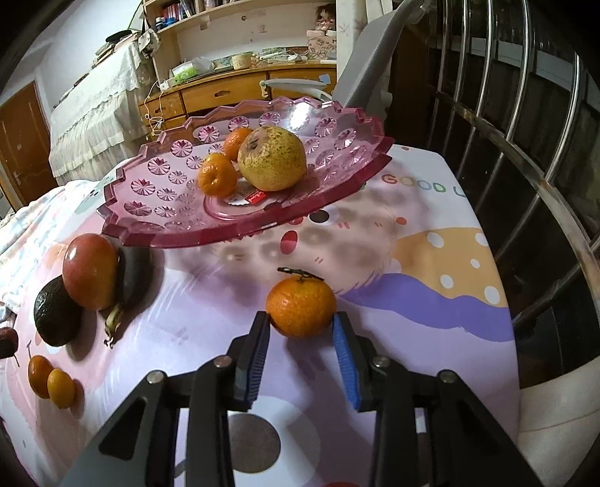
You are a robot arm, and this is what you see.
Which of the spot at pixel (324, 357) or the spot at pixel (391, 226) is the shorter distance from the camera? Use a full sentence. -> Comparing the spot at pixel (324, 357) with the spot at pixel (391, 226), the nearer to the camera is the spot at pixel (324, 357).
Depth to the spot at pixel (272, 221), please. Use a full sentence. -> The distance between the lens and the spot at pixel (272, 221) is 10.3cm.
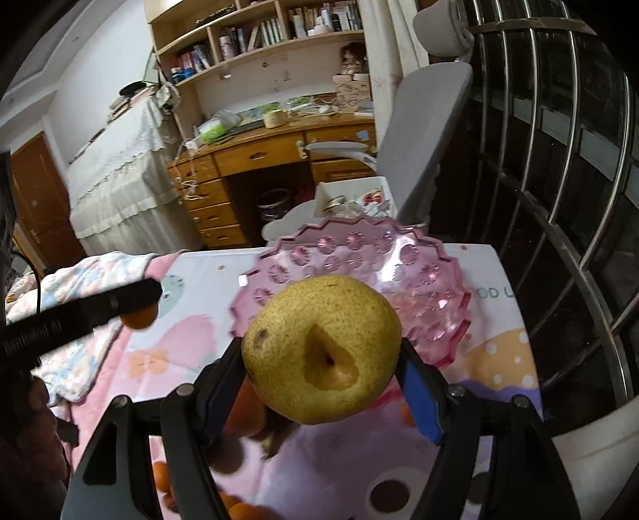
Which of the spot at pixel (160, 294) or the spot at pixel (204, 289) is the shorter distance from the camera? Use a full sentence. -> Comparing the spot at pixel (160, 294) with the spot at pixel (204, 289), the nearer to the camera is the spot at pixel (160, 294).
Depth to the spot at pixel (448, 201), please. Use a full sentence. -> The distance between the lens and the spot at pixel (448, 201) is 73.9cm.
